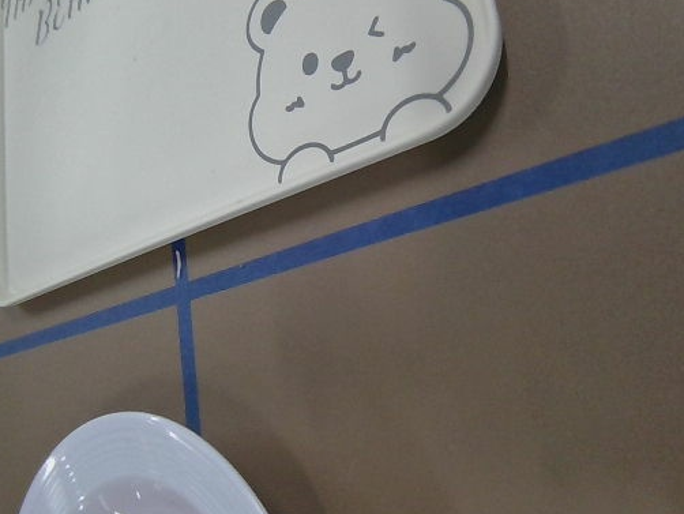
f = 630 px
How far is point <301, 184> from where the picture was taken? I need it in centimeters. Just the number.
27.0

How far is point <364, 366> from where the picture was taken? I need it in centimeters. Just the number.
25.5

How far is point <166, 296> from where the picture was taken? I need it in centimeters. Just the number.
33.1

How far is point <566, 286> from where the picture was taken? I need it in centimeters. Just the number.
21.3

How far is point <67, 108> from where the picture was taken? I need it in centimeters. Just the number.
40.5

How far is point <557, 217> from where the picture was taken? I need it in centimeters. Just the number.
21.7

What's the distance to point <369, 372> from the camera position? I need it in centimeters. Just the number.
25.3

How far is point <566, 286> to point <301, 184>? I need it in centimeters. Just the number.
11.5

